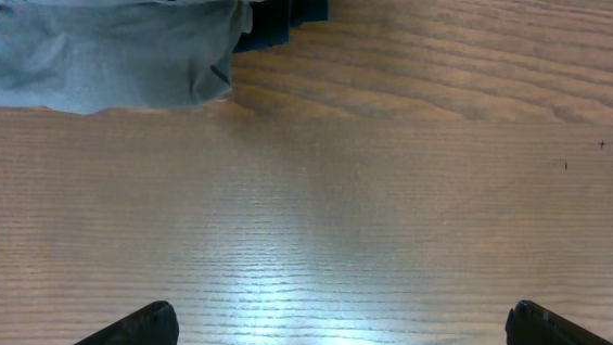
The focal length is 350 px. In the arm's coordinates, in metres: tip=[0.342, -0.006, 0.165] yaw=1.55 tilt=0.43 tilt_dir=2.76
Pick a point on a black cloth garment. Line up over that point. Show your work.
Black cloth garment: pixel (284, 20)
Going straight down, the gripper lands at: (307, 226)
Error right in the picture ≈ -0.017 m
Error up in the picture ≈ 0.123 m
Picture right, in the arm's axes = (cos(yaw), sin(yaw)) = (cos(1.55), sin(1.55)) = (0.021, 1.000)
Picture up, in the arm's axes = (-sin(yaw), cos(yaw)) = (-1.000, 0.021)
Move = error right × picture right + error up × picture up = -0.017 × (0.021, 1.000) + 0.123 × (-1.000, 0.021) = (-0.123, -0.014) m
Goal = tip + move = (0.342, -0.006) + (-0.123, -0.014) = (0.219, -0.020) m
Distance to move = √((-0.123)² + (-0.014)²) = 0.124 m
Lined up already (within 0.02 m)? 0.124 ≥ 0.02, so no
